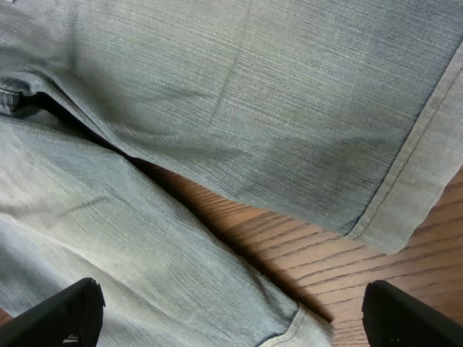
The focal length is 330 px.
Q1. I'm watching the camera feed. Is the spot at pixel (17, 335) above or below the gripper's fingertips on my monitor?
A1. below

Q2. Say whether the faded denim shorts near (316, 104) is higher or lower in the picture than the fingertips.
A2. higher

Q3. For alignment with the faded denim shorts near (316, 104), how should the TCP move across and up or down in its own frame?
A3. 2.1 in right; 1.1 in up

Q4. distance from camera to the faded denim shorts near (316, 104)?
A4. 8.1 in

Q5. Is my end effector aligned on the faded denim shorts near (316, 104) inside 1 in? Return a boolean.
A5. false

